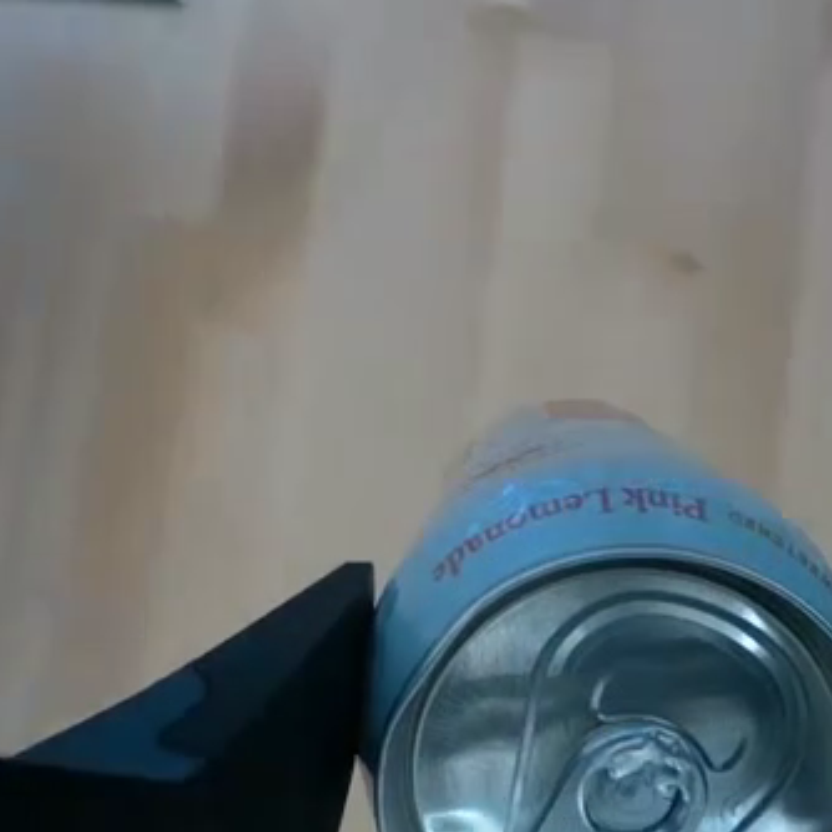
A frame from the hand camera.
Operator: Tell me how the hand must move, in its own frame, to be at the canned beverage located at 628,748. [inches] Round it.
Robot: right: 0 inches, down: 0 inches, back: 1 inch
